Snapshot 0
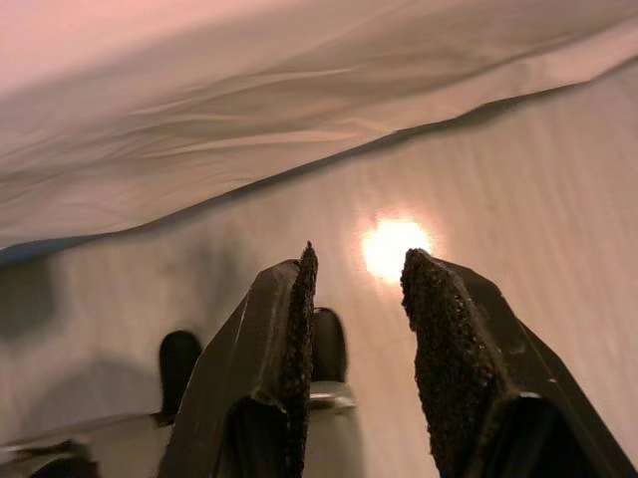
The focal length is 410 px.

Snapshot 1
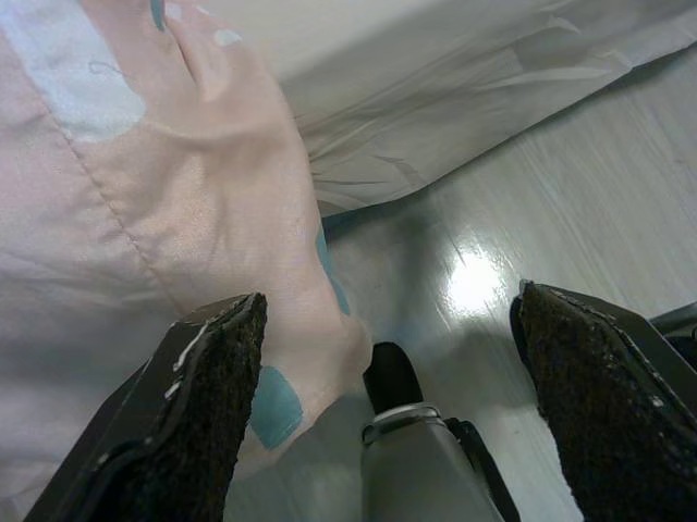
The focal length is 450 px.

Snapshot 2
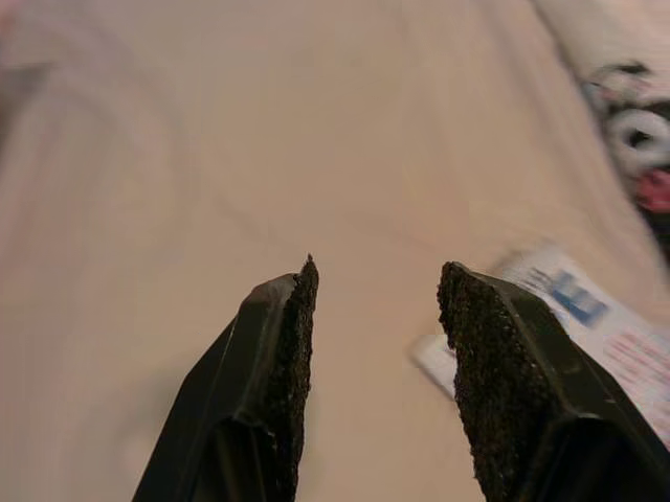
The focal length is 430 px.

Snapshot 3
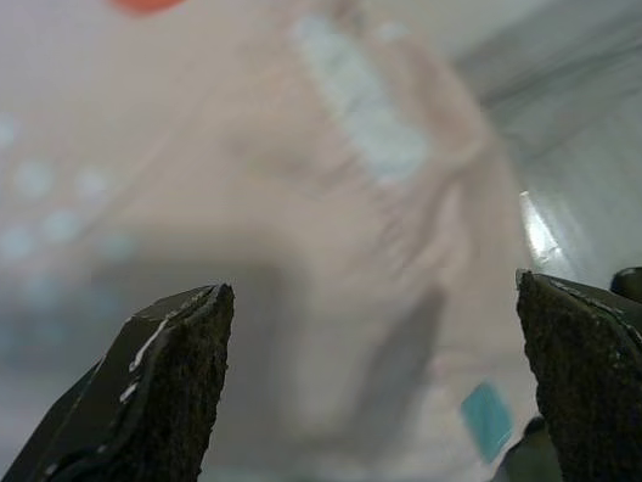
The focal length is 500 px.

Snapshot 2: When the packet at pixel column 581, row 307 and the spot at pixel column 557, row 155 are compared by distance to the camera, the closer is the packet at pixel column 581, row 307.
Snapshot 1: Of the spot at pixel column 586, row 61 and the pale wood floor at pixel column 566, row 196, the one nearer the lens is the spot at pixel column 586, row 61.
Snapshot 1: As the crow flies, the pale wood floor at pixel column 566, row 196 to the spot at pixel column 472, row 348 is 26.1 centimeters.
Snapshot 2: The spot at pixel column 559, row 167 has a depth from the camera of 43.0 centimeters.
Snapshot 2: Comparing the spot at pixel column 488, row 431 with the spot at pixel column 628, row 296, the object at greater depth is the spot at pixel column 628, row 296.
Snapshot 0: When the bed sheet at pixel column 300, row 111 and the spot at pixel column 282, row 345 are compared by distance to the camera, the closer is the spot at pixel column 282, row 345.
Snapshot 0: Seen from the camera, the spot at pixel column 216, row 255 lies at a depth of 64.2 centimeters.
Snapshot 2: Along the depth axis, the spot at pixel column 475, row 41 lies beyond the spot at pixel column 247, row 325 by 45.6 centimeters.
